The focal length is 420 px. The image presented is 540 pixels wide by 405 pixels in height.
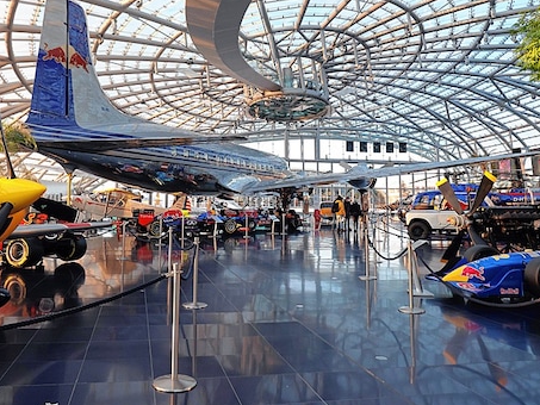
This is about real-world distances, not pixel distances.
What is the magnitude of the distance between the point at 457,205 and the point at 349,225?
17.2 m

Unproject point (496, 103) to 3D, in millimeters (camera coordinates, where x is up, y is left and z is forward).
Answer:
(12123, -26874, 52632)

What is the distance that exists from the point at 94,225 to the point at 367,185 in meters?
14.2

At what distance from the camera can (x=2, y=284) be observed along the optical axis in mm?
8721

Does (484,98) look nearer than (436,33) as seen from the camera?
No

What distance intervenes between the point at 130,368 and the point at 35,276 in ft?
21.9

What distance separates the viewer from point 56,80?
13.3 m

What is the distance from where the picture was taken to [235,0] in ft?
42.6

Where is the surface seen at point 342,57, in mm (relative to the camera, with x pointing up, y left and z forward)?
(12668, -6186, 36355)

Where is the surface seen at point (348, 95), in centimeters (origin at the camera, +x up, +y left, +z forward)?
(1315, -940, 5148)

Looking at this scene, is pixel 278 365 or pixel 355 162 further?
pixel 355 162

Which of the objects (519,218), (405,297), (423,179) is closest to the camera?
(405,297)

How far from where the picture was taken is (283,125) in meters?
65.7

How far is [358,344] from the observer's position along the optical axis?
5675 millimetres

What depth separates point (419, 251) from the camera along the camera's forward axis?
16.7m

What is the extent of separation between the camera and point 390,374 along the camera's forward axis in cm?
473

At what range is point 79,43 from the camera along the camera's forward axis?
14063 mm

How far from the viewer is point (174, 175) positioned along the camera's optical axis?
18.3 meters

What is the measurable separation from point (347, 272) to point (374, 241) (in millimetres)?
8931

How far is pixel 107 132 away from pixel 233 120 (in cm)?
4488

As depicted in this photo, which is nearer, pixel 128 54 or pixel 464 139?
pixel 128 54

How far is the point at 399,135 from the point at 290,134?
60.9 feet

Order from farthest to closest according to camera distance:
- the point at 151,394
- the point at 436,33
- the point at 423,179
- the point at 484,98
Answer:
the point at 423,179 > the point at 484,98 > the point at 436,33 > the point at 151,394
